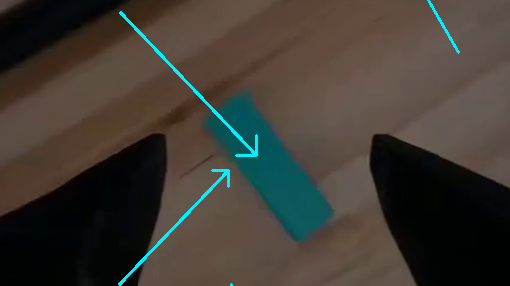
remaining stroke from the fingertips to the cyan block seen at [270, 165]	6.4cm
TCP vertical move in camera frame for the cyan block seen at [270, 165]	down
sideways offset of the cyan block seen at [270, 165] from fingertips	right 0.7cm
